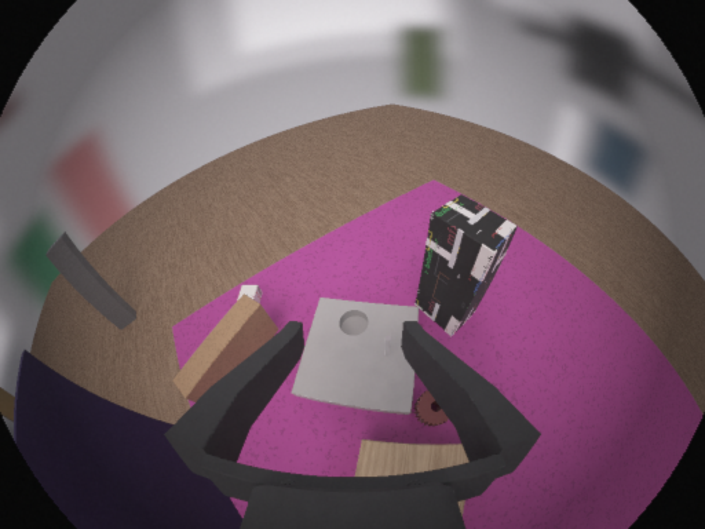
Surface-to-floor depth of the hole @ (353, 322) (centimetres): 1.4 cm
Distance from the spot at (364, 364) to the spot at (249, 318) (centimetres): 12.4 cm
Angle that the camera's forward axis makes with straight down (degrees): 42°
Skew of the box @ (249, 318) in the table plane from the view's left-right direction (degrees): 60°
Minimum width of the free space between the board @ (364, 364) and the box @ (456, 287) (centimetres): 0.7 cm
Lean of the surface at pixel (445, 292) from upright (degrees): 0°
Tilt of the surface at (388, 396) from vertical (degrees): 90°
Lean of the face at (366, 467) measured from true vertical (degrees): 90°
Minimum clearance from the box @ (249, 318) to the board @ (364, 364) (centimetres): 4.5 cm
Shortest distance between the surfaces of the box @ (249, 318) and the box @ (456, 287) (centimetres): 16.8 cm
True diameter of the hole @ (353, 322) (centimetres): 3.2 cm
